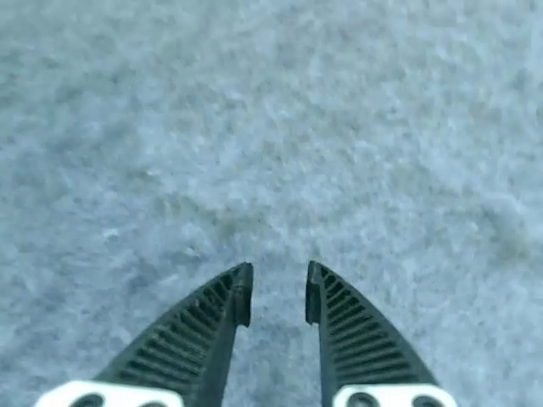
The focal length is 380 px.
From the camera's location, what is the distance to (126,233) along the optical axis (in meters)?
0.15

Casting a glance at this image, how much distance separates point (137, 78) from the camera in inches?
6.48

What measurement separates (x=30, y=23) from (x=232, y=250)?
14.2 cm

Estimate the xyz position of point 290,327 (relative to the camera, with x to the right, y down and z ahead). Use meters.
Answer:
(0.004, 0.045, 0.139)

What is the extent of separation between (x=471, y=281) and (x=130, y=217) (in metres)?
0.13

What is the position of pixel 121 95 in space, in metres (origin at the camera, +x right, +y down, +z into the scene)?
(-0.067, -0.046, 0.163)

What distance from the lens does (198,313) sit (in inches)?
3.92

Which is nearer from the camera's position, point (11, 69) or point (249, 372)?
point (249, 372)

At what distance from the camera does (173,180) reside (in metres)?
0.15

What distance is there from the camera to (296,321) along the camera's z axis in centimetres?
14.0

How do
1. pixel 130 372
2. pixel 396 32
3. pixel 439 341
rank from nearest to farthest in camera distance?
pixel 130 372 → pixel 439 341 → pixel 396 32

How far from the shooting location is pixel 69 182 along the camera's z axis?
0.507ft

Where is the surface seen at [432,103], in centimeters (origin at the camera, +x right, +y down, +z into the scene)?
(6.2, -4.1, 15.6)

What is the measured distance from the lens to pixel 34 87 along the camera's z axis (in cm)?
16.6

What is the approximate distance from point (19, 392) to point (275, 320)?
96mm

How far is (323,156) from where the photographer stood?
0.15 meters

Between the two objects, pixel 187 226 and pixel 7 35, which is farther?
pixel 7 35

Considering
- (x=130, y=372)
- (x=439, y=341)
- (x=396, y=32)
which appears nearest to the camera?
(x=130, y=372)

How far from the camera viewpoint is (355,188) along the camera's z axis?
5.89 inches

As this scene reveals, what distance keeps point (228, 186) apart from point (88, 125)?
0.07 metres

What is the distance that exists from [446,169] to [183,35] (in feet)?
0.41

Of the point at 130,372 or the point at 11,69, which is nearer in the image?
the point at 130,372

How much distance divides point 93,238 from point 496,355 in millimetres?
154
